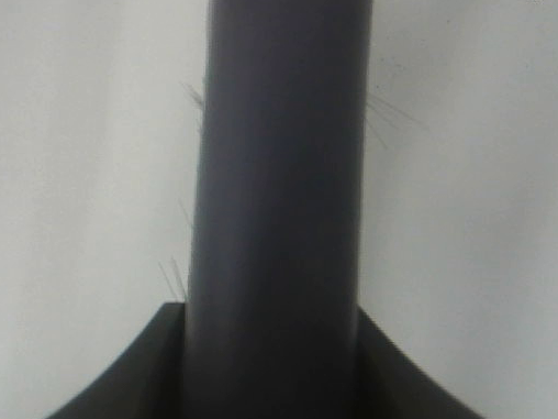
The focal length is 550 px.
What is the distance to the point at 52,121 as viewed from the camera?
0.24 meters

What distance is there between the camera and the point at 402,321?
28.0 centimetres

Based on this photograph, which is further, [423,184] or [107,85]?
[423,184]

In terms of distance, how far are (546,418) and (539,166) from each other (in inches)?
5.25

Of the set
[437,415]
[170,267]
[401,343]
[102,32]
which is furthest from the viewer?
[401,343]

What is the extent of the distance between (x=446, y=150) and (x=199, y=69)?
0.406 ft

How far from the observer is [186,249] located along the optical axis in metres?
0.26

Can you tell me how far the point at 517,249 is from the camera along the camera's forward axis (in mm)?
283

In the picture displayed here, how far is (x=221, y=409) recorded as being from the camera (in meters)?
0.09

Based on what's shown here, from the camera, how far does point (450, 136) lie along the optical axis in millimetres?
269

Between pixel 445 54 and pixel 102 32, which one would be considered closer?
pixel 102 32

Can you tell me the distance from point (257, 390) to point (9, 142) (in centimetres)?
19.6

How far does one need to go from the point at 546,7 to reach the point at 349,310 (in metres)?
0.23

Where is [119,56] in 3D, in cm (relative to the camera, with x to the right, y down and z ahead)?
(-7.1, -6.8, 23.9)

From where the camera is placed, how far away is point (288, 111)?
94mm

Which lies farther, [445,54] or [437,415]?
[445,54]

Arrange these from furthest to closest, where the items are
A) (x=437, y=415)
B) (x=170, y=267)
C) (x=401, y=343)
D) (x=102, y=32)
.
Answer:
1. (x=401, y=343)
2. (x=170, y=267)
3. (x=102, y=32)
4. (x=437, y=415)

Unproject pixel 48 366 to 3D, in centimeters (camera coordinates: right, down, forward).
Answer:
(-10.8, 7.3, 25.6)

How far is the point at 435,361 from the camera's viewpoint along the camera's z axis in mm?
286

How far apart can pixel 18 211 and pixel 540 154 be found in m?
0.25

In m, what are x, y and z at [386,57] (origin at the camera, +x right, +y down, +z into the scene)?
(0.050, -0.071, 0.258)

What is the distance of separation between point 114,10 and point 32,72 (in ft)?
0.15

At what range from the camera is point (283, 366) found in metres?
0.09
